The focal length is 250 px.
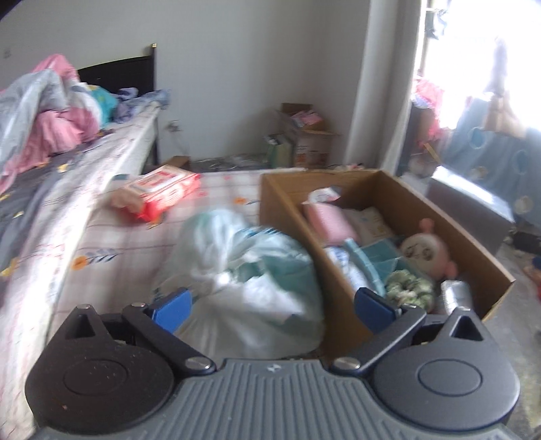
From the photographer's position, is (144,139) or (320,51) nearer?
(144,139)

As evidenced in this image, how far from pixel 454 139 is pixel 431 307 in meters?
2.432

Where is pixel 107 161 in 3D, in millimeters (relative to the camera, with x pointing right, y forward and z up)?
(-490, 608, 205)

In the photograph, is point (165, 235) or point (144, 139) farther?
point (144, 139)

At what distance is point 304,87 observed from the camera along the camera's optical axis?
183.5 cm

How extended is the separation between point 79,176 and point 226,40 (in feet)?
5.107

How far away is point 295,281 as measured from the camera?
0.253m

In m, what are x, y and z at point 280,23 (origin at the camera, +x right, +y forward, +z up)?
(0.055, 1.440, 1.587)

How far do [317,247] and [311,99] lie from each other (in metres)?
2.012

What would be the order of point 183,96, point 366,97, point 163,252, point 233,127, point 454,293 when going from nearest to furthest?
point 454,293 → point 163,252 → point 366,97 → point 183,96 → point 233,127

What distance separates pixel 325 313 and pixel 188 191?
1.399ft

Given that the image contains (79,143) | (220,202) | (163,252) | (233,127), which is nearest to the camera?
(163,252)

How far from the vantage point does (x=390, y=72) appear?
1.348 meters

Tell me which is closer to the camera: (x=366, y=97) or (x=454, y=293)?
(x=454, y=293)

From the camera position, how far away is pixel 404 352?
0.197 ft

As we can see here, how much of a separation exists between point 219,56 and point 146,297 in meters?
1.830

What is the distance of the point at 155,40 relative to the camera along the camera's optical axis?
4.157ft

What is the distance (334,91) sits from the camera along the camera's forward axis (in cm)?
163.2

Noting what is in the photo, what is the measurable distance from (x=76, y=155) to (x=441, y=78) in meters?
3.086

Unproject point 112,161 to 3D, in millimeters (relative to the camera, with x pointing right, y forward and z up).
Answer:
(-485, 625, 210)

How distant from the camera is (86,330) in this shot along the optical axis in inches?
2.82

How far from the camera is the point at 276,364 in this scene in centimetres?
6.1

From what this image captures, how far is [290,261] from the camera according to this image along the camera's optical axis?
0.861 feet
